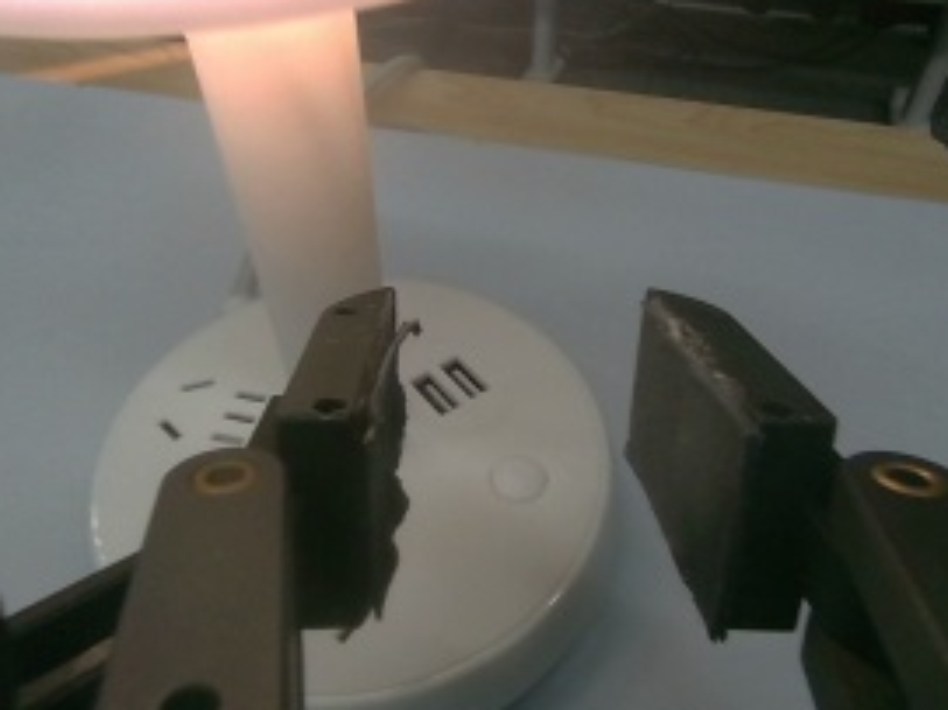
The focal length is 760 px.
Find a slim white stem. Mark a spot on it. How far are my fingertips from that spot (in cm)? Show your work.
Where the fingertips would meet: pixel (502, 372), depth ~ 11.2 cm
Slim white stem: pixel (278, 68), depth ~ 9.9 cm
Ahead = object depth - fingertip depth = 9.9 - 11.2 = -1.3 cm
Right of the fingertips ~ -3.0 cm
Down from the fingertips ~ -4.1 cm
Straight-line distance = sqrt(ahead**2 + right**2 + down**2) = sqrt((-1.3)**2 + (-3.0)**2 + (-4.1)**2) = 5.2 cm
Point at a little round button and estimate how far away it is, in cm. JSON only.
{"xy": [519, 477], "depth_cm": 16.3}
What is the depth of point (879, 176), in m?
0.33
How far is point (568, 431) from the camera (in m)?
0.17
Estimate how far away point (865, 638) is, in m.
0.07
